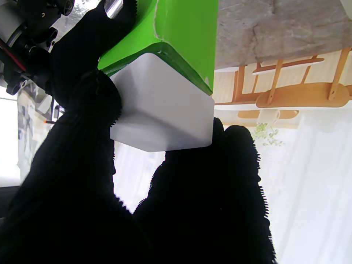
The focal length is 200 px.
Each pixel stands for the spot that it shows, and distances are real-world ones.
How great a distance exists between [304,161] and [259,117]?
0.489 feet

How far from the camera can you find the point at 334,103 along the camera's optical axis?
42.1cm

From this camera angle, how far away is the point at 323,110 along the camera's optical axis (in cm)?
43.0

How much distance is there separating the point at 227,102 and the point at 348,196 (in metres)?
0.357

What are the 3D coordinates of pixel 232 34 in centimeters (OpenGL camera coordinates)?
(10.9, 18.9, -41.0)

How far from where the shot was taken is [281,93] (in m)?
0.508

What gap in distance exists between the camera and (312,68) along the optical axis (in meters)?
0.483

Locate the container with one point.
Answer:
[169,102]

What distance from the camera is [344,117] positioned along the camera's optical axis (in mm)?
400

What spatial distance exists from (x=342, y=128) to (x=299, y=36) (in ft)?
0.593

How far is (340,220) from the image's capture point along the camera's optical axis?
338 mm

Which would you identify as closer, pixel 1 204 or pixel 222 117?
pixel 222 117

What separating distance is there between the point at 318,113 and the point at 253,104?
14.6cm

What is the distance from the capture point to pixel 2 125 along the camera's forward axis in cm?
280.6

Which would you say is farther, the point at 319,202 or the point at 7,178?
the point at 7,178

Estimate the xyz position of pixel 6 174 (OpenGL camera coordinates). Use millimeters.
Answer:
(-2857, -715, -3002)

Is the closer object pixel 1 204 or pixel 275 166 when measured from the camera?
pixel 275 166

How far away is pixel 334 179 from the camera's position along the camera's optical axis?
0.367 meters
